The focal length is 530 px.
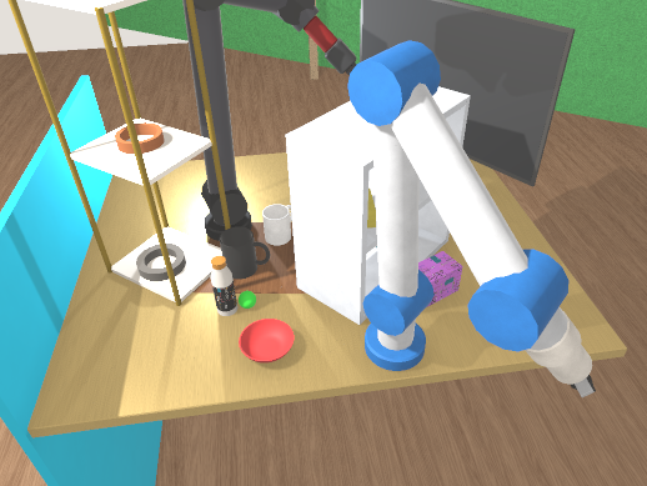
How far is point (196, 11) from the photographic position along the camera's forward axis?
105.0 cm

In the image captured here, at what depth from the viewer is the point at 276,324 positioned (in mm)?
1124

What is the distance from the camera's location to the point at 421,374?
1.044 meters

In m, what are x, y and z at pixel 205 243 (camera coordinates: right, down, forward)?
(-0.302, 0.000, 1.362)

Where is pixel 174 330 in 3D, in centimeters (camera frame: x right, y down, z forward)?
(-32.0, 18.8, 115.0)

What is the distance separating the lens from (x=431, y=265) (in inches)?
46.35

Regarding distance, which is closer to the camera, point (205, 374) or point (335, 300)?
point (205, 374)

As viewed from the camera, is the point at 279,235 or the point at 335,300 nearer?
the point at 335,300

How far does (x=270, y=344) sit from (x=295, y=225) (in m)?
0.252

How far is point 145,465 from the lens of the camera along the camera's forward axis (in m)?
1.704

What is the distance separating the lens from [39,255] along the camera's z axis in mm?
1091

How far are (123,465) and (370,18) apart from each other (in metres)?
1.403

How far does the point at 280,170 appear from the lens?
165.2 cm

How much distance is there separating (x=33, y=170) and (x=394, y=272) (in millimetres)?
774

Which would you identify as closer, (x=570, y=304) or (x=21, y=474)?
(x=570, y=304)

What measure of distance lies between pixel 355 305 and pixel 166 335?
15.99 inches

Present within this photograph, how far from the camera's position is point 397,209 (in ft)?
2.785
